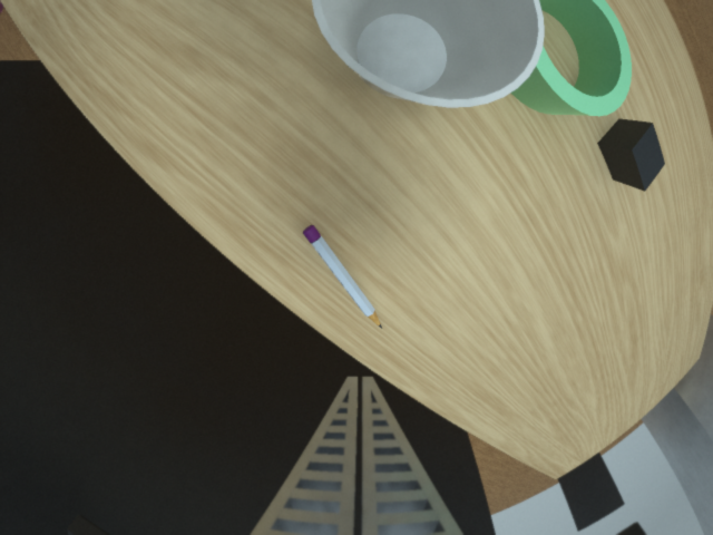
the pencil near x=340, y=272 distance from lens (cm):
20.7
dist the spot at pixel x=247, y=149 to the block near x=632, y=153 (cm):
28.1
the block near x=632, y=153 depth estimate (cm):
13.1
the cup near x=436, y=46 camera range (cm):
14.1
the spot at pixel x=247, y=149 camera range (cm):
17.5
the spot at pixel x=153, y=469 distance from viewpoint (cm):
20.0
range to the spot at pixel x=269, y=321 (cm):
54.1
